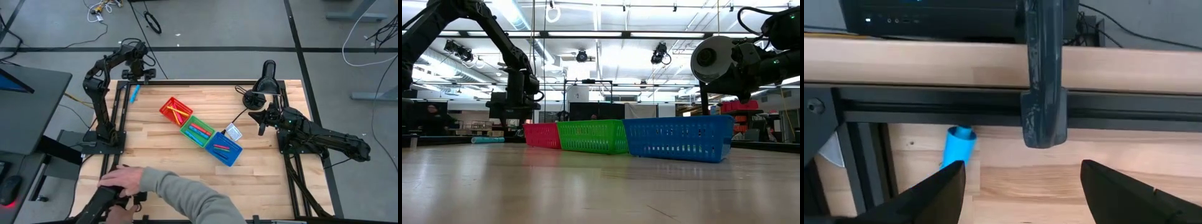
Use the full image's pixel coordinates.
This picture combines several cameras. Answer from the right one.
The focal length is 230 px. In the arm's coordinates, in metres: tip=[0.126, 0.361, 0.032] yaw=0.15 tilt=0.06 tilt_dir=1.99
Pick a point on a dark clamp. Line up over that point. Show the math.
Dark clamp: at (1042, 79)
Going straight down, the gripper lands at: (1021, 140)
Offset right in the picture ≈ 0.007 m
Offset up in the picture ≈ 0.042 m
Picture right, in the arm's axes = (cos(yaw), sin(yaw)) = (cos(0.15), sin(0.15)) = (0.989, 0.149)
Picture up, in the arm's axes = (-sin(yaw), cos(yaw)) = (-0.149, 0.989)
Move = offset right × picture right + offset up × picture up = 0.007 × (0.989, 0.149) + 0.042 × (-0.149, 0.989) = (0.001, 0.043) m
Goal = tip + move = (0.126, 0.361) + (0.001, 0.043) = (0.127, 0.404) m
Length of the move = √(0.001² + 0.043²) = 0.043 m
Lined up already (within 0.02 m)? 0.043 ≥ 0.02, so no
